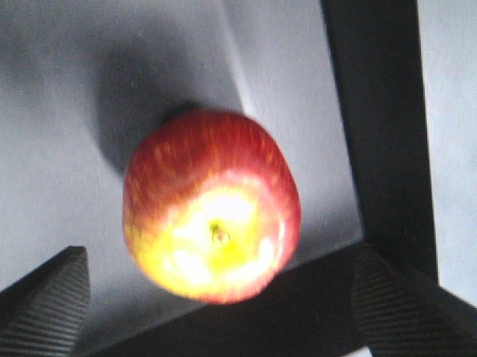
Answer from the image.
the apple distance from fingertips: 2.2 cm
